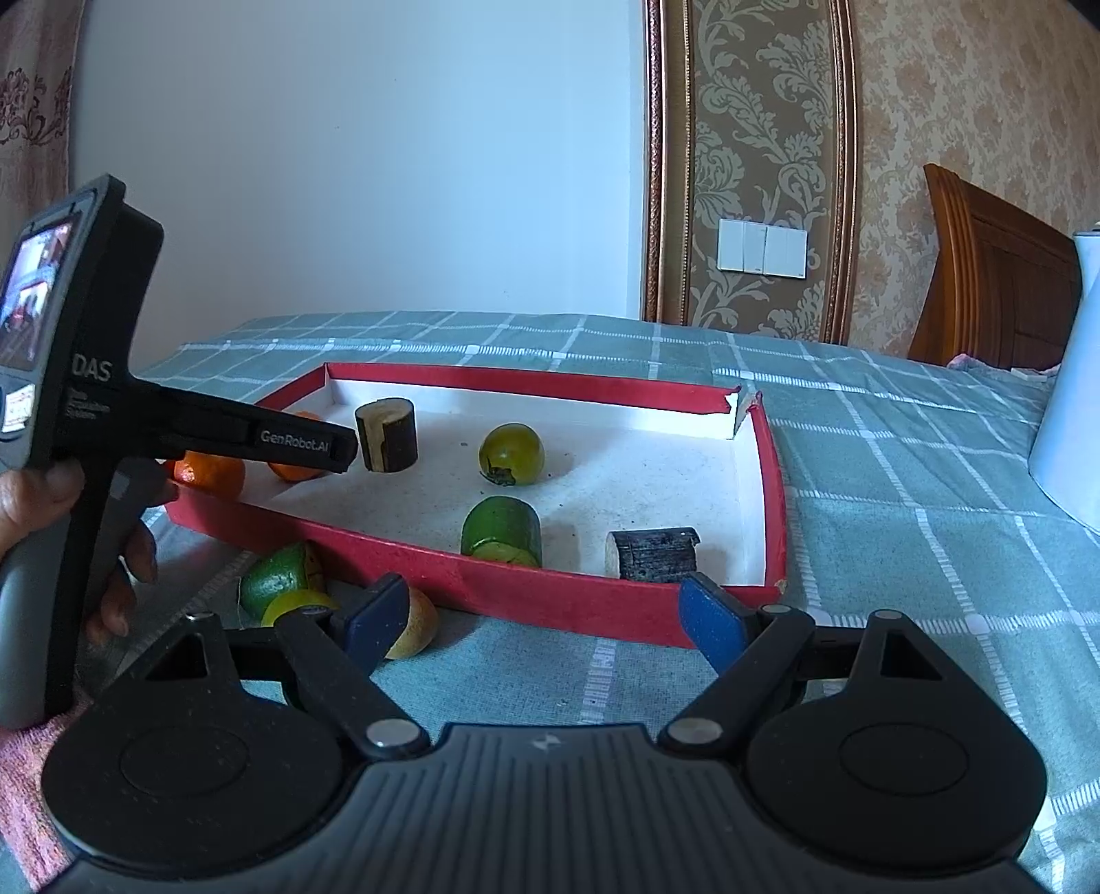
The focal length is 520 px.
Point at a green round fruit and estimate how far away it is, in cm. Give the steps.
Pixel: (509, 454)
Edges: (478, 454), (544, 454)
Size in pixels = 544 − 478 = 66 px
Physical size ≈ 3.4 cm
Depth = focal length × physical size ÷ size in pixels = 520 × 3.4 ÷ 66 = 26.8 cm
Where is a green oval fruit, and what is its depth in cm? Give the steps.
Pixel: (502, 529)
Edges: (464, 523), (540, 535)
Size in pixels = √((540 − 464)² + (535 − 523)²) = 77 px
Physical size ≈ 3.1 cm
Depth = focal length × physical size ÷ size in pixels = 520 × 3.1 ÷ 77 = 20.9 cm
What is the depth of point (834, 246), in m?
0.765
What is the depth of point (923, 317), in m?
0.834
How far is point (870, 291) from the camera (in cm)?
84.9
